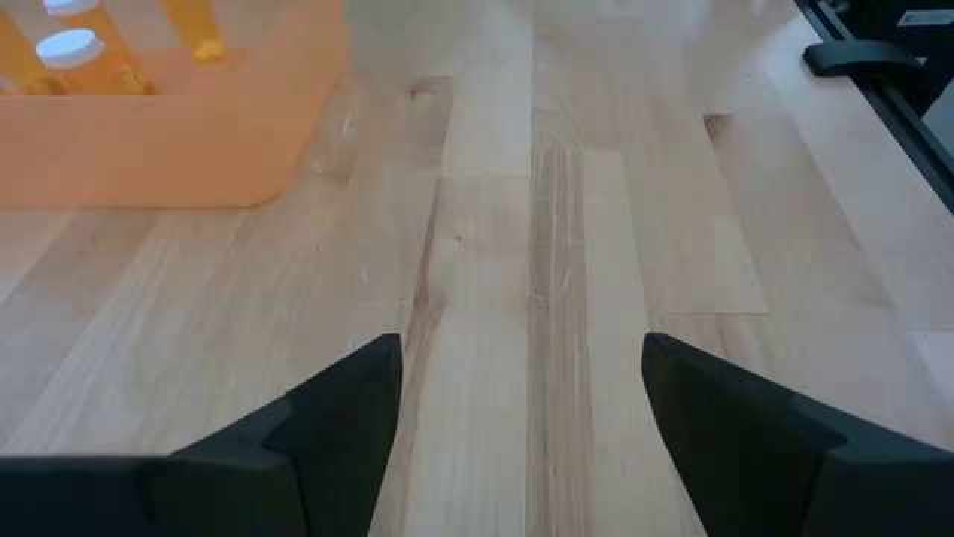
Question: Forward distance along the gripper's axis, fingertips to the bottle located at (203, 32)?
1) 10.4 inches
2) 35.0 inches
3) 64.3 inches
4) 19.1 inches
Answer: 1)

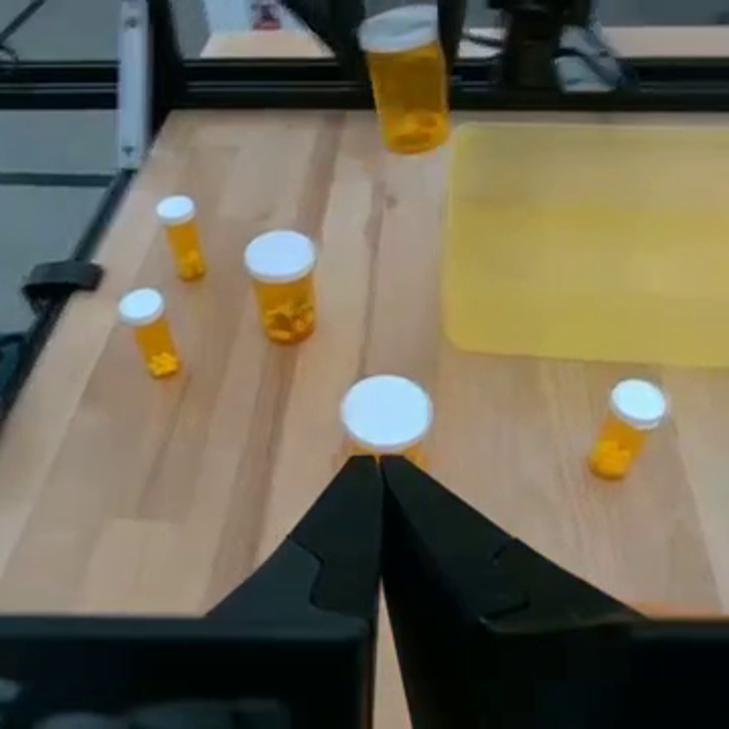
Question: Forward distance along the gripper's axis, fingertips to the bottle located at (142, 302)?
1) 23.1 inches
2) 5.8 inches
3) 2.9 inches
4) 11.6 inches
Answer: 4)

